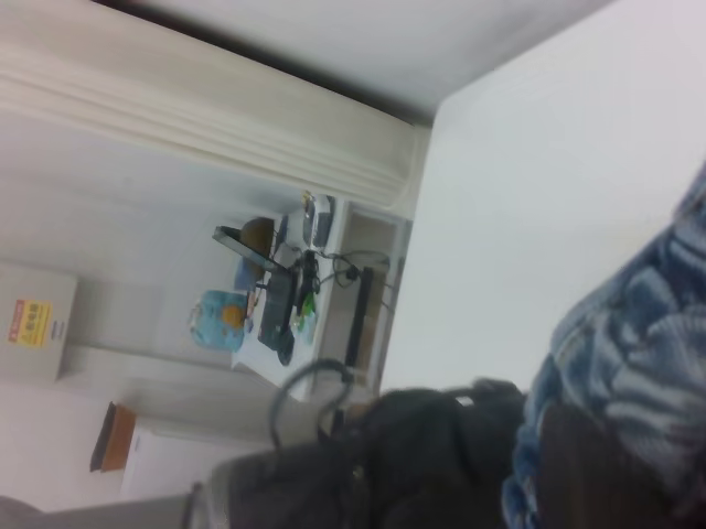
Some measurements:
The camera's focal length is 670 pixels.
Tell me the distance from the viewpoint to the point at [458, 69]. Use centimeters. Use a full sentence. The estimated depth of the point at [458, 69] from the camera is 91.9 cm.
Give me the direct distance from the point at [56, 406] to the point at [382, 237]. Use centimeters. Use a full sentence. The distance from the point at [56, 406] to the point at [382, 237] is 183.8 cm.
Compared with the point at [139, 407], is the point at [139, 100] farther from the camera? no
Range to the point at [446, 257] (centimeters)? Use a full sentence. The z-distance from the camera to the point at [446, 257] is 82.3 cm.
If I'm looking through this camera, how far away is the point at [56, 406] (centimeters)? Use a full sentence. Relative to the camera, the point at [56, 406] sits at a depth of 302.8 cm.
